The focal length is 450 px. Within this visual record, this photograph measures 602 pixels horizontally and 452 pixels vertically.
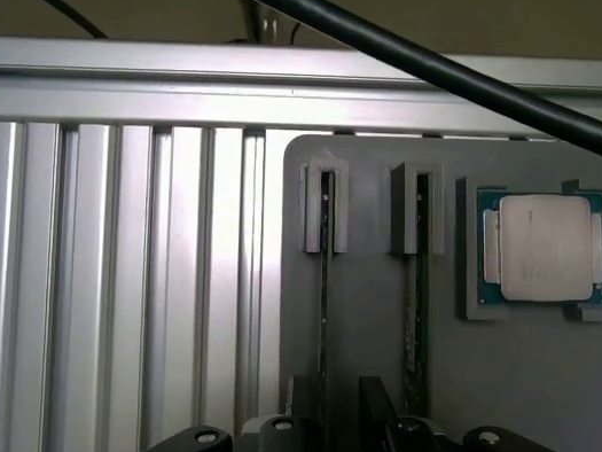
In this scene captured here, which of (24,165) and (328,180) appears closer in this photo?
(328,180)

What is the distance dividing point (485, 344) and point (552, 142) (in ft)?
0.30

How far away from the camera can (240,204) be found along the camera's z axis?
7.87 inches

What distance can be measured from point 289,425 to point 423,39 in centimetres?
113.6

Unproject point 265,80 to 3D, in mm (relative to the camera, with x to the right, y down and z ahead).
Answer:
(-16, -65, 202)

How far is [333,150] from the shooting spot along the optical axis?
19.2 cm

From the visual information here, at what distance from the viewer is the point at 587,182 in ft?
0.60

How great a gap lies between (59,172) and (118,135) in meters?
0.03

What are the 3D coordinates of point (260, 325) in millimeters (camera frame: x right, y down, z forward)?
(-17, 43, 194)

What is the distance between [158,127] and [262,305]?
9.1cm

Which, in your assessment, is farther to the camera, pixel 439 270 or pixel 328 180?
pixel 439 270

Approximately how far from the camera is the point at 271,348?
0.635ft

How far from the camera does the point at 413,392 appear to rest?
177mm

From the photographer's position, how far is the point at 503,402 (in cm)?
18.7

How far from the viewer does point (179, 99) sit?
199 mm

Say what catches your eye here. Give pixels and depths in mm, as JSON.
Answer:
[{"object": "slatted bench", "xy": [109, 285], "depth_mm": 196}, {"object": "processor", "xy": [540, 249], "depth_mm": 177}, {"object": "ram", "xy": [326, 285], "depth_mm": 172}, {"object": "slotted grey holder", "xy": [509, 398], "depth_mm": 187}]

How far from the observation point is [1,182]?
0.20 m
